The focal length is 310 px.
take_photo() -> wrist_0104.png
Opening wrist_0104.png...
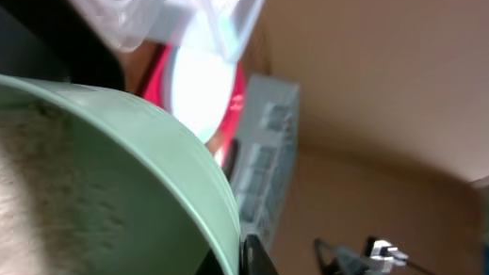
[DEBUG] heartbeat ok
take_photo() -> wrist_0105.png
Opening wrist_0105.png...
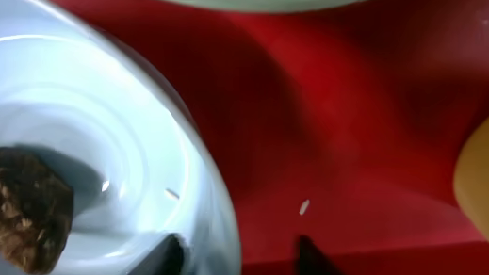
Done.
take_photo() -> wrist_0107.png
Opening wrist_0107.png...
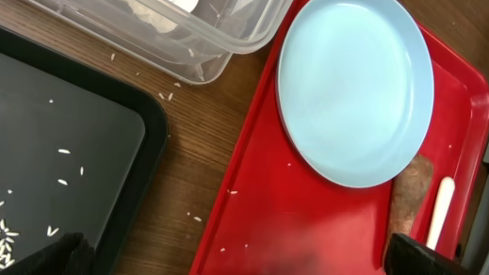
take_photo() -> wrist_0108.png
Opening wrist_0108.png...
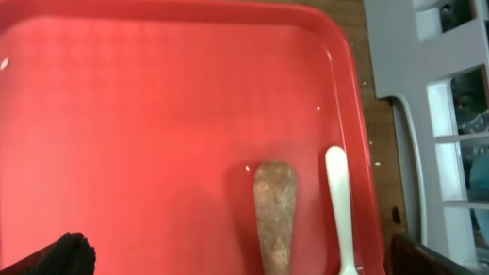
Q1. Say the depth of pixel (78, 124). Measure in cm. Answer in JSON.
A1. {"estimate_cm": 21.2}

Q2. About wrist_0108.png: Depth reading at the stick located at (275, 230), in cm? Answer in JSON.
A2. {"estimate_cm": 22.6}

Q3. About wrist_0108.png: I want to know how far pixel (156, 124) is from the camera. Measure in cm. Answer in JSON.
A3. {"estimate_cm": 23.0}

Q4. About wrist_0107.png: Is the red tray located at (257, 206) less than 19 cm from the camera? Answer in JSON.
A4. {"estimate": false}

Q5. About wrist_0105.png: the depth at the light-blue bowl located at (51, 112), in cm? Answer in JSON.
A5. {"estimate_cm": 10.1}

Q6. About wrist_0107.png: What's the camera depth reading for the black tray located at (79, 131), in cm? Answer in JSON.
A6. {"estimate_cm": 20.7}

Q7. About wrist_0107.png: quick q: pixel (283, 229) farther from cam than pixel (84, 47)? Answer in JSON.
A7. {"estimate": true}

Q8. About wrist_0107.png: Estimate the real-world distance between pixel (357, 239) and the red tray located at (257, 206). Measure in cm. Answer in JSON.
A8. {"estimate_cm": 12.1}

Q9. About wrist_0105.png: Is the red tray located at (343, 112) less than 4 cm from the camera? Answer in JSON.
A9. {"estimate": false}

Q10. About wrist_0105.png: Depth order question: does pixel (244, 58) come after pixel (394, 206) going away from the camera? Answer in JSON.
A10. {"estimate": false}

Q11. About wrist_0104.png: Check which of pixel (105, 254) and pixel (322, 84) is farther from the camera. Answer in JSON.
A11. {"estimate": "pixel (322, 84)"}

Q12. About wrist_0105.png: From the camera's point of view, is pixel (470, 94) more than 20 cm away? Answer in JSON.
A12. {"estimate": false}

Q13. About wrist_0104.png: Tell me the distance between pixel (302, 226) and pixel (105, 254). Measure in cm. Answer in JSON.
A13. {"estimate_cm": 102.8}

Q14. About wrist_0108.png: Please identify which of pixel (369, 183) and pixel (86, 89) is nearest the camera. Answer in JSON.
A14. {"estimate": "pixel (86, 89)"}

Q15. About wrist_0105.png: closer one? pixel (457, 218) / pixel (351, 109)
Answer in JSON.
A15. {"estimate": "pixel (351, 109)"}

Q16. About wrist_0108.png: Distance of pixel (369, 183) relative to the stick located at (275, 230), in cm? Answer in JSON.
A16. {"estimate_cm": 10.4}

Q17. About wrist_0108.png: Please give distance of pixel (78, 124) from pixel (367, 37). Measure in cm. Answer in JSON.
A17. {"estimate_cm": 27.8}

